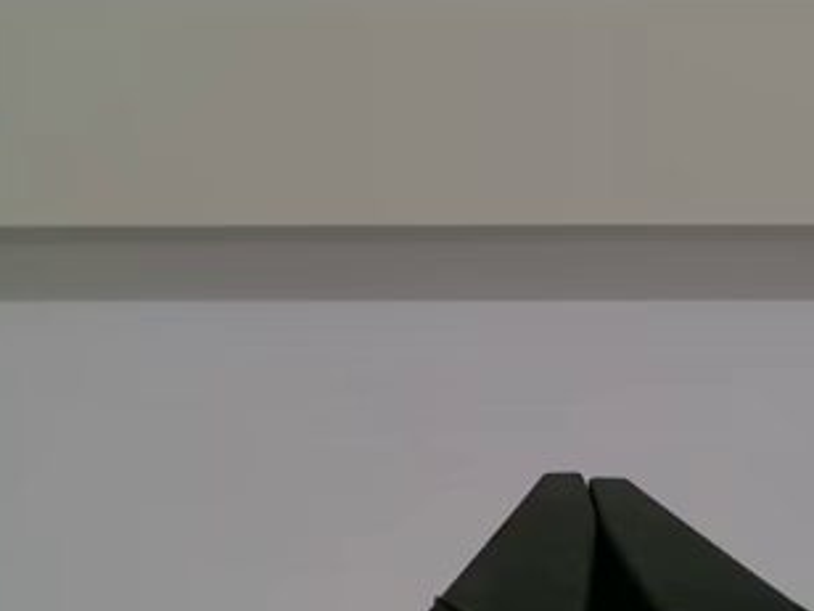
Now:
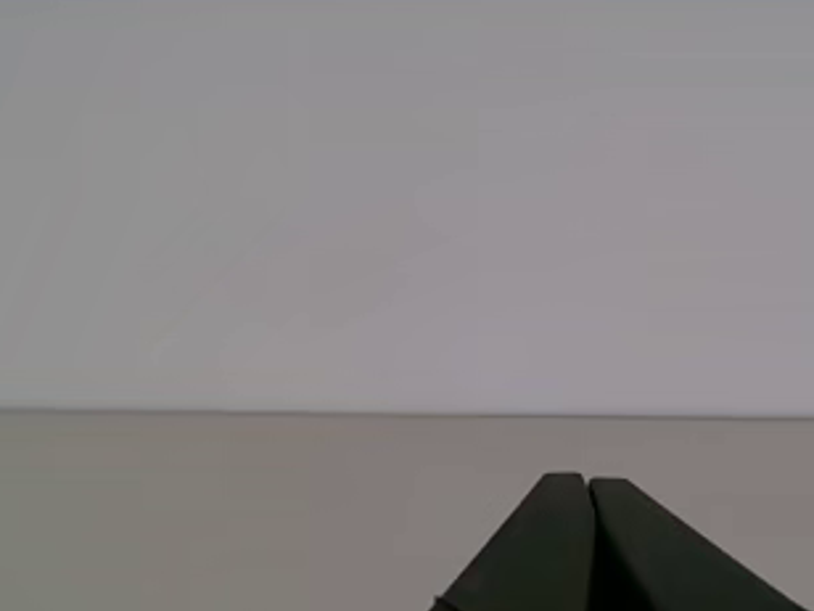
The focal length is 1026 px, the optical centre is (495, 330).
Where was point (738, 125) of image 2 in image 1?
[720, 434]
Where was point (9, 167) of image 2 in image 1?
[23, 478]
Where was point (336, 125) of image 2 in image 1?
[339, 438]
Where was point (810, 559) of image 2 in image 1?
out of view
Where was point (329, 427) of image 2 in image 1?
out of view
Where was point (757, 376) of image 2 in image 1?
out of view
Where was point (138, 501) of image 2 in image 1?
out of view
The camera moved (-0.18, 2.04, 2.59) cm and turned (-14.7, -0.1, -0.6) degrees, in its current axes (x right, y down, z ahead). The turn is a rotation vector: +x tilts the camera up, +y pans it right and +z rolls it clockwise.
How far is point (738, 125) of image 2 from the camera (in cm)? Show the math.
In image 1: (720, 434)
Lens distortion: small
With the camera's turn undone = (720, 434) rotated by (14.7, 0.1, 0.6) degrees = (724, 172)
Parallax in y = 172 - 125 = 47 px
Pixels from centre = 172 - 330 = -158 px
Depth = (focal length × move down - pixels from centre × move ahead) / parallax = (1026 × 2.04 - (-158) × 2.59) / 47 = (2093.04 - (-409.22)) / 47 = 2502.26 / 47 = 53.2 cm
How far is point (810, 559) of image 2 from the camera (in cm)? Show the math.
In image 1: out of view, so can't triangulate
Depth by eye ≈ 51.3 cm
